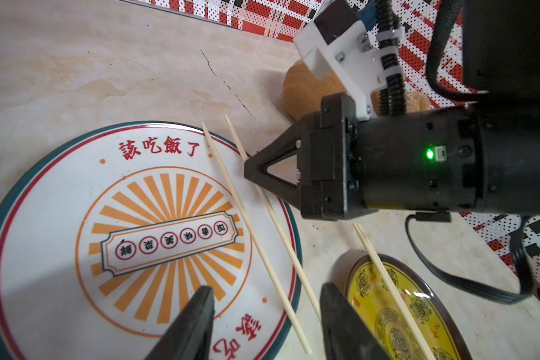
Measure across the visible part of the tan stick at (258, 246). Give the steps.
True size ≈ 19.8 cm
Opposite edges: (201, 124), (309, 353)
Apparent size = √((309 - 201)² + (353 - 124)²) = 253 px
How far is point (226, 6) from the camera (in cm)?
52.5
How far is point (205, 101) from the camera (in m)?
0.313
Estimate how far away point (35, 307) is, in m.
0.121
